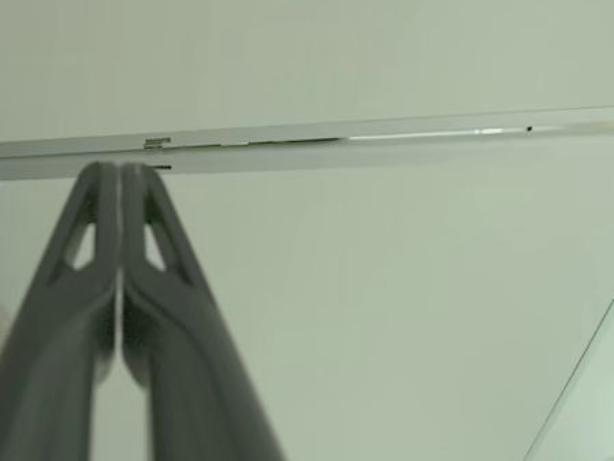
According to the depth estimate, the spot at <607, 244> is 121.4 cm from the camera.
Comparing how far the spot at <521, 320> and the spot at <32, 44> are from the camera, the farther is the spot at <521, 320>.
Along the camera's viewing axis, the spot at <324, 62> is 86.7 cm out.
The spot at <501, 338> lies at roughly 135.9 cm from the camera.
